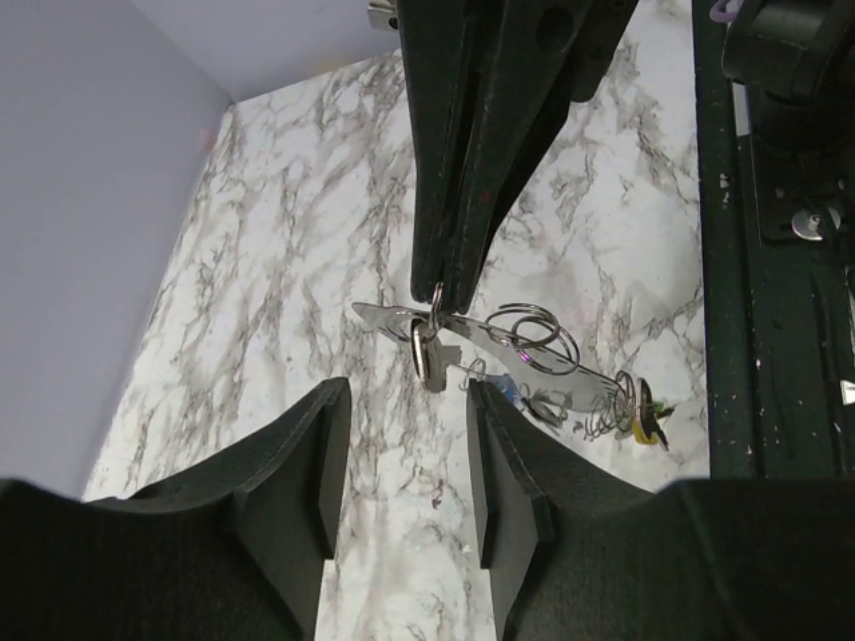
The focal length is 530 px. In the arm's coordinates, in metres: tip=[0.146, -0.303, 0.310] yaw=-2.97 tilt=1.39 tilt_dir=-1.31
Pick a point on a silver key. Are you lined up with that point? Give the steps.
Silver key: at (428, 358)
Where the gripper would land, going straight down: (603, 521)
Error right in the picture ≈ -0.001 m
Error up in the picture ≈ 0.016 m
Picture right, in the arm's axes = (cos(yaw), sin(yaw)) = (cos(-2.97), sin(-2.97)) = (-0.985, -0.171)
Picture up, in the arm's axes = (-sin(yaw), cos(yaw)) = (0.171, -0.985)
Move = error right · picture right + error up · picture up = -0.001 · (-0.985, -0.171) + 0.016 · (0.171, -0.985) = (0.004, -0.016) m
Target = tip + move = (0.146, -0.303) + (0.004, -0.016) = (0.150, -0.319) m
Length of the move = √(0.004² + (-0.016)²) = 0.016 m
Lined up (within 0.02 m)? 0.016 < 0.02, so yes
